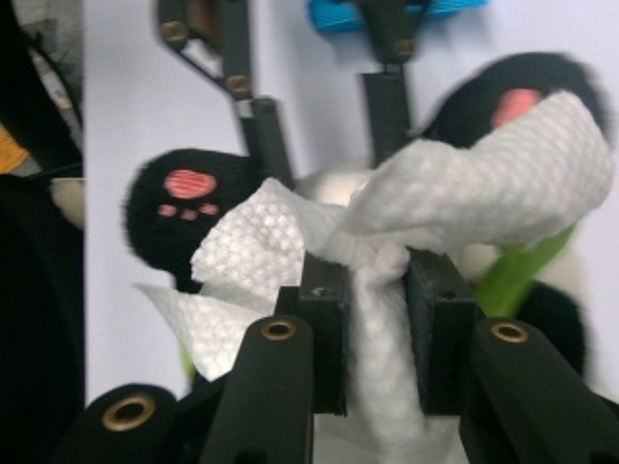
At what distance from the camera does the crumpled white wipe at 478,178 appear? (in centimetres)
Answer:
7.5 cm or so.
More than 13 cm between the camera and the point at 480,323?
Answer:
No
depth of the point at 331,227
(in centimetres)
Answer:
That's 8.6 cm.
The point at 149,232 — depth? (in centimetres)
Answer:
The depth is 13.0 cm.
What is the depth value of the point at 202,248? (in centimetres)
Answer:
Estimated at 10.4 cm.
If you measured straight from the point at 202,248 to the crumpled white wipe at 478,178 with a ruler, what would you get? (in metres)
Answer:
0.066 m or so.
